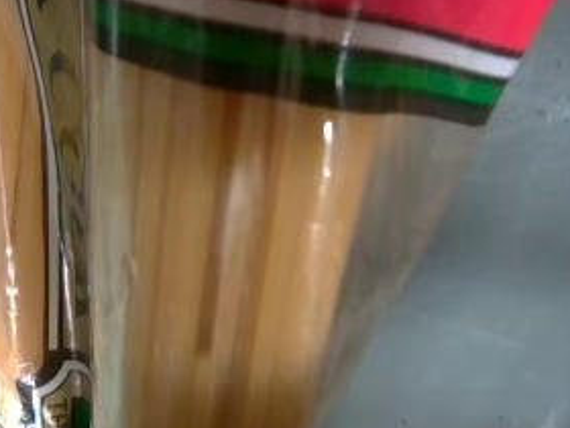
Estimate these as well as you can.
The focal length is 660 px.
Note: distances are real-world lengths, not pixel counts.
Input: How long would a straight line from pixel x=440, y=302 to pixel x=412, y=278 be?
Output: The straight-line distance between pixel x=440, y=302 and pixel x=412, y=278 is 0.7 centimeters.
Input: So how far away from us is pixel x=558, y=176 in this picture?
Output: Pixel x=558, y=176 sits 10.8 centimeters from the camera.
Input: From pixel x=562, y=143, how far is pixel x=438, y=243?
Output: The estimated distance from pixel x=438, y=243 to pixel x=562, y=143 is 2.3 centimeters.
